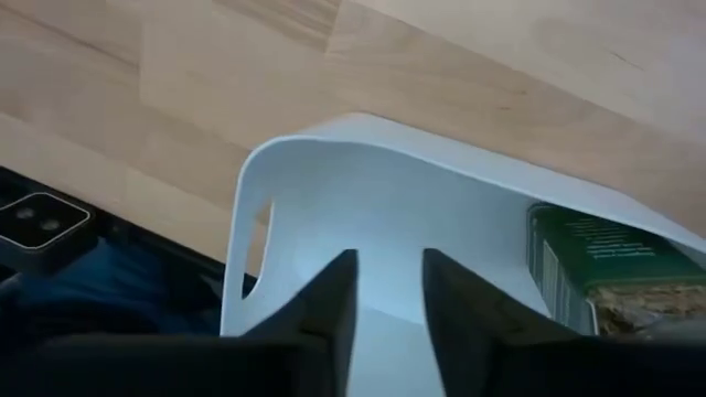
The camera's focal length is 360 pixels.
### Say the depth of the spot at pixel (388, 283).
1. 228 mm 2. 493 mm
1

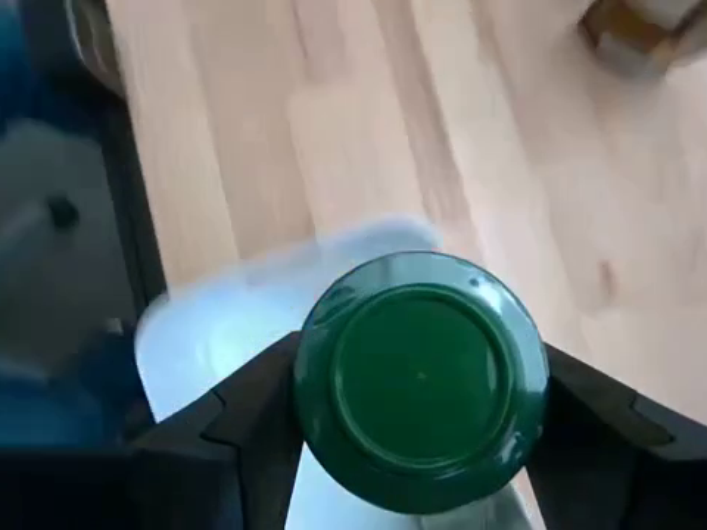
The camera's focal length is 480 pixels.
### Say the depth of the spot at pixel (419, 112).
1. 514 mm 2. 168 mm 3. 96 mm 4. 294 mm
4

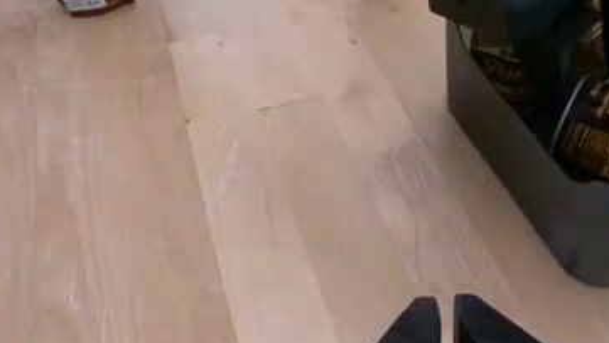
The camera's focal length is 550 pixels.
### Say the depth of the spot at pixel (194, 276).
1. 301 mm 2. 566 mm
1

